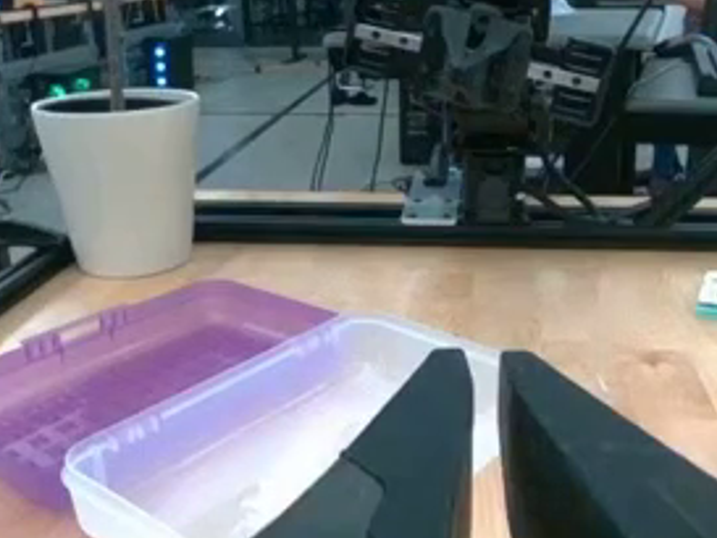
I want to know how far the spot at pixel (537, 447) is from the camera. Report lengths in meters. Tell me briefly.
The estimated depth of the spot at pixel (537, 447) from the camera is 0.083m.

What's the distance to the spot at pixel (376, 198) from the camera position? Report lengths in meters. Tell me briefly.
The depth of the spot at pixel (376, 198) is 0.845m.

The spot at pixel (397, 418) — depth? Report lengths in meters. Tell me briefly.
The spot at pixel (397, 418) is at a depth of 0.085m.

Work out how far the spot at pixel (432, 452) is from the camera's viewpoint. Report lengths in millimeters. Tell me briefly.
Relative to the camera, the spot at pixel (432, 452) sits at a depth of 77mm.

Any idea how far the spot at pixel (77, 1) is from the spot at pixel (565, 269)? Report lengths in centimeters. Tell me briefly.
The spot at pixel (77, 1) and the spot at pixel (565, 269) sit about 531.9cm from each other.

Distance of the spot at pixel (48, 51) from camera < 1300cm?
Yep

